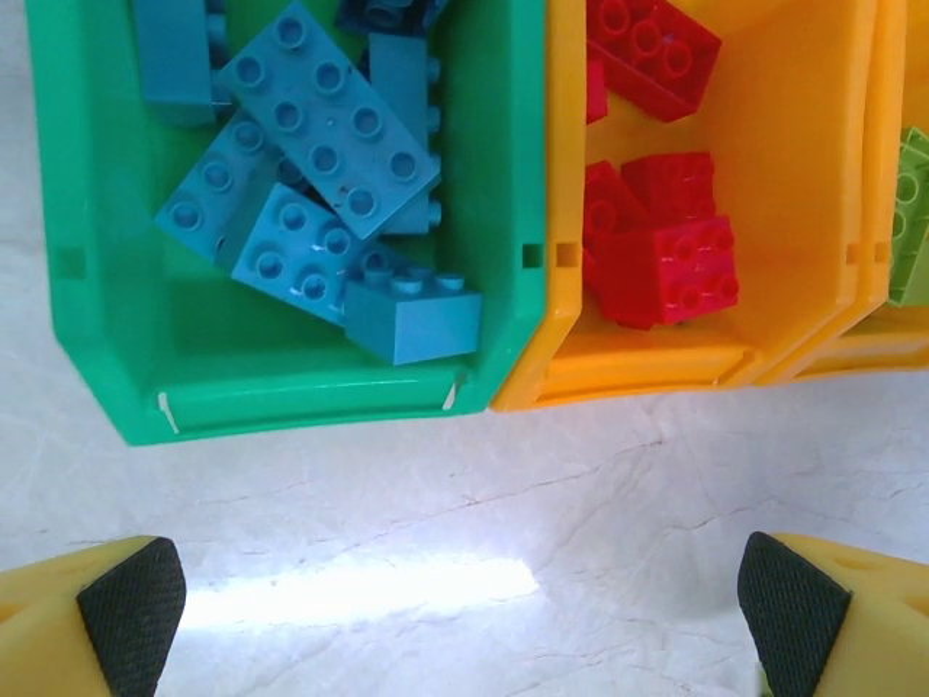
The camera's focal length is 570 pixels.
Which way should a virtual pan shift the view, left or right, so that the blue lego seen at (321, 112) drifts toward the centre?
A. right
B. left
B.
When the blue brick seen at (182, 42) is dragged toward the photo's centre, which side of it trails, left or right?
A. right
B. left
B.
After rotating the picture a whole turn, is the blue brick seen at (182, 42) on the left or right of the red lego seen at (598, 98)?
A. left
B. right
A.
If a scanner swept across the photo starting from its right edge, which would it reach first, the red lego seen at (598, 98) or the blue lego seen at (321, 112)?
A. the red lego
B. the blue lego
A.
